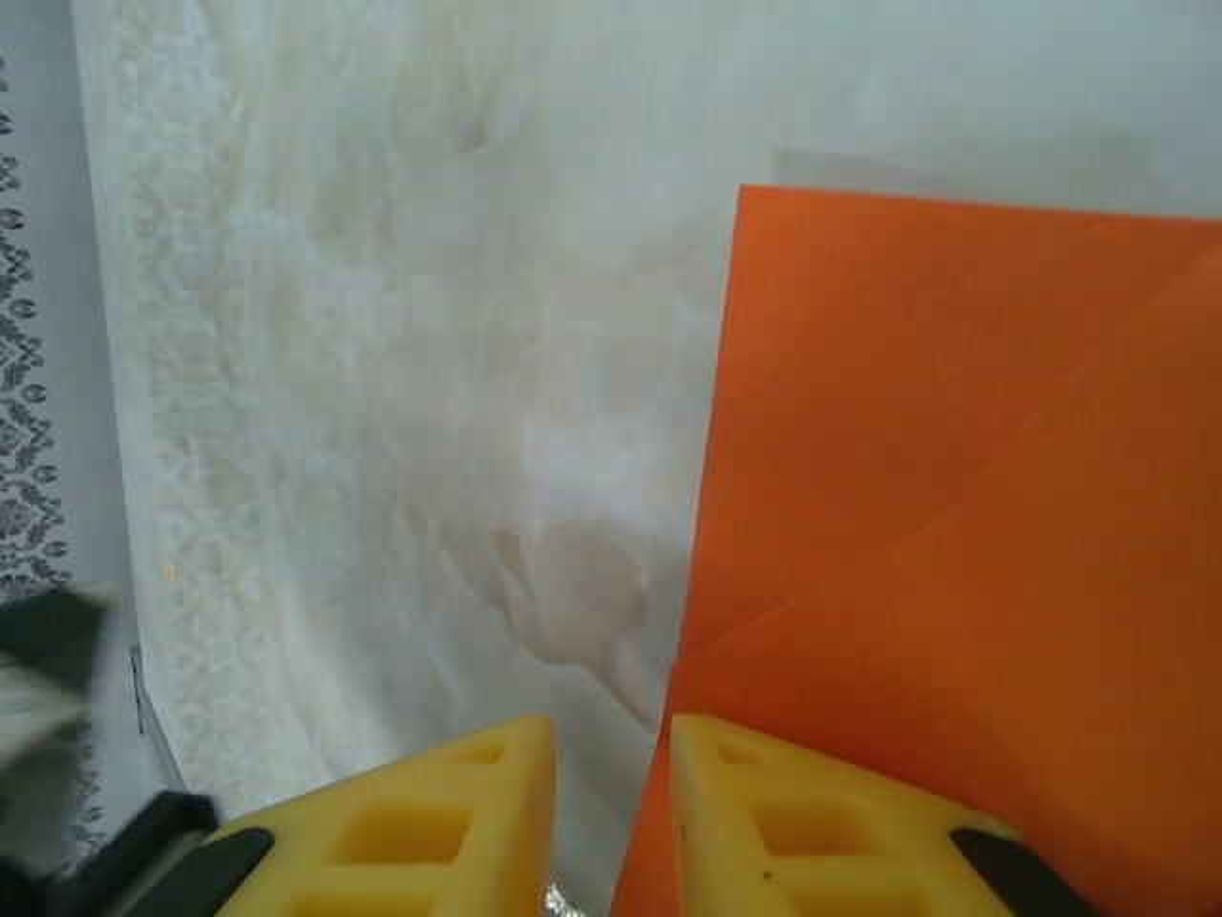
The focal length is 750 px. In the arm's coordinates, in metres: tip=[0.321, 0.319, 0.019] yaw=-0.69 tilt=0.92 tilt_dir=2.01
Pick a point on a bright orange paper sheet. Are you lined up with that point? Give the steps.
Bright orange paper sheet: at (957, 591)
Where the gripper would land, going straight down: (673, 727)
Error right in the image ≈ 0.037 m
Error up in the image ≈ 0.027 m
Image right, in the arm's axes = (cos(yaw), sin(yaw)) = (cos(-0.69), sin(-0.69)) = (0.771, -0.637)
Image up, in the arm's axes = (-sin(yaw), cos(yaw)) = (0.637, 0.771)
Move = error right × image right + error up × image up = 0.037 × (0.771, -0.637) + 0.027 × (0.637, 0.771) = (0.046, -0.003) m
Goal = tip + move = (0.321, 0.319) + (0.046, -0.003) = (0.367, 0.316) m
Distance to move = √(0.046² + (-0.003)²) = 0.046 m
Lined up (within 0.02 m)? 0.046 ≥ 0.02, so no
